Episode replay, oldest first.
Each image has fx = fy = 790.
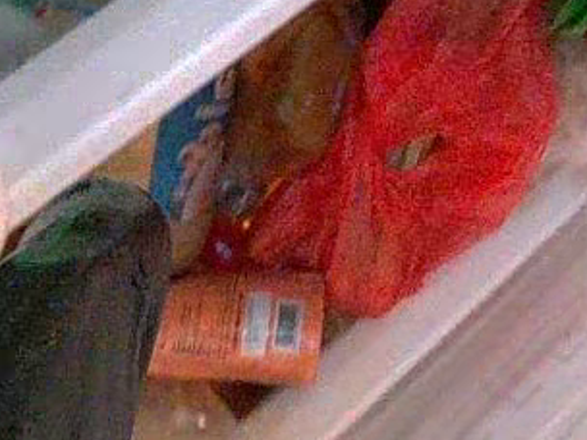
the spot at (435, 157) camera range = 310 mm
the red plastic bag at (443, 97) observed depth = 301 mm
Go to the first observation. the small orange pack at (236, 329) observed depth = 304 mm
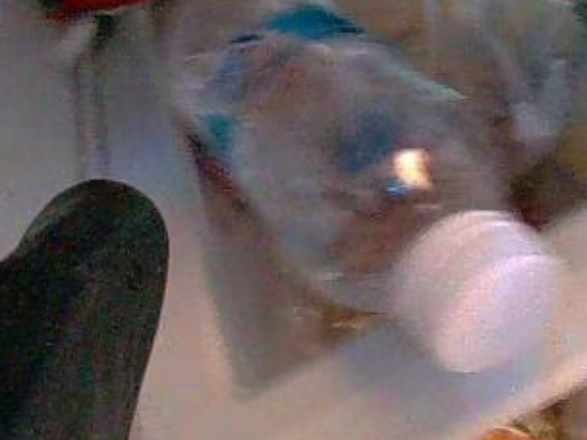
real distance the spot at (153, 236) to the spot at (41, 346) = 30 mm
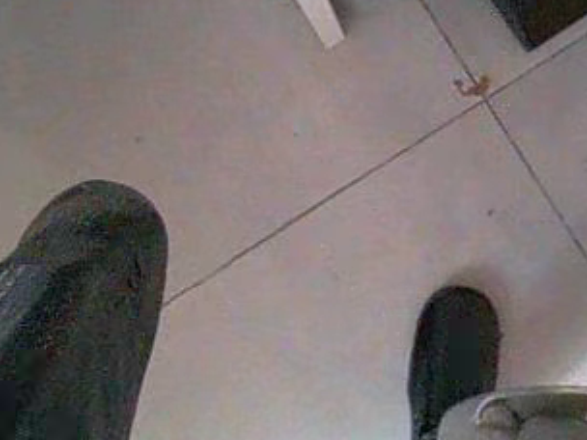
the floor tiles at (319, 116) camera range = 671 mm
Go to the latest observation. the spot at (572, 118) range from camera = 626 mm
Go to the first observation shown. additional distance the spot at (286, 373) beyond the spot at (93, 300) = 233 mm
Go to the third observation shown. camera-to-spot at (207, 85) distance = 688 mm
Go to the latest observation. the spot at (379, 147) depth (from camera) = 665 mm
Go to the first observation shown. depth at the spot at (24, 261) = 79 mm
